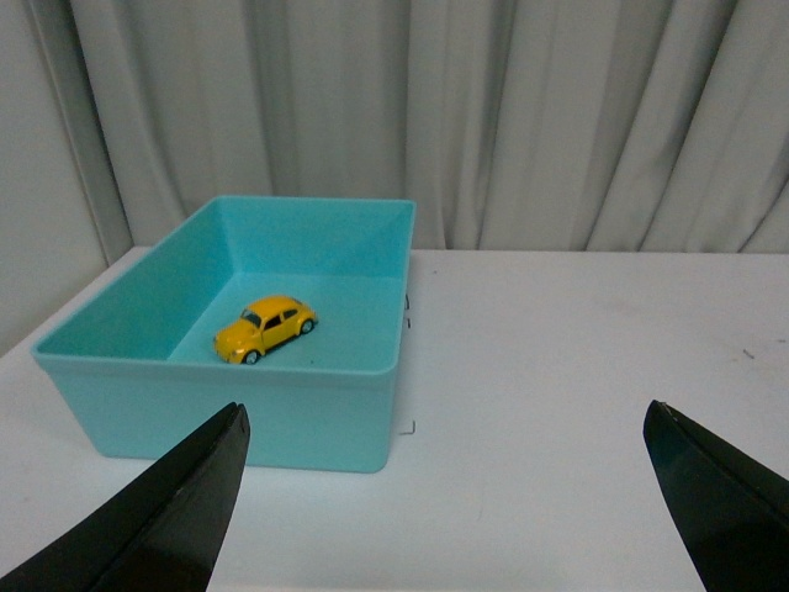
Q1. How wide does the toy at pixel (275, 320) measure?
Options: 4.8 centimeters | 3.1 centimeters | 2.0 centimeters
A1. 4.8 centimeters

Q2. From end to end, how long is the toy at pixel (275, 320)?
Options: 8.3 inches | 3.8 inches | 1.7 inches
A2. 3.8 inches

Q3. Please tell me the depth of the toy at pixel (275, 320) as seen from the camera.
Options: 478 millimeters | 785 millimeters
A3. 478 millimeters

